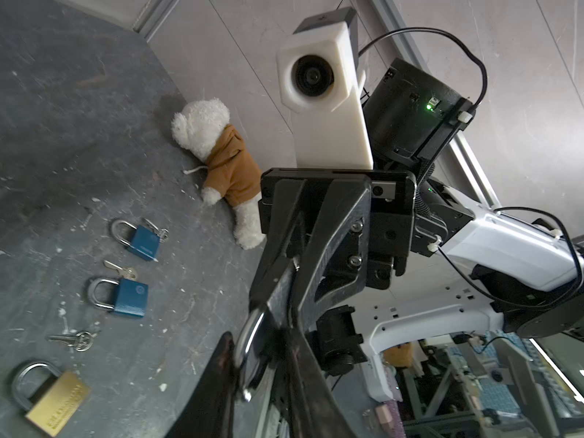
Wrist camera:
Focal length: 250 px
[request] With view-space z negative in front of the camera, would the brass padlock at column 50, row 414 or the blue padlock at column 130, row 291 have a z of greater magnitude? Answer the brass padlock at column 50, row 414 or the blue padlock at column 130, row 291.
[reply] The blue padlock.
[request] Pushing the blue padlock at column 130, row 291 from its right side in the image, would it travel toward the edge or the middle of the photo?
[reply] The edge.
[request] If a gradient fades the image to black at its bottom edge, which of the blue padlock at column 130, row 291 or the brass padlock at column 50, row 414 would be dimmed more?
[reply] The brass padlock.
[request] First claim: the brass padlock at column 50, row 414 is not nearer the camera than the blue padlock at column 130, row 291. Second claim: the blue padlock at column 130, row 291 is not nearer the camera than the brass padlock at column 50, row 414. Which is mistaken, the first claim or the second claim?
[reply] The first claim.
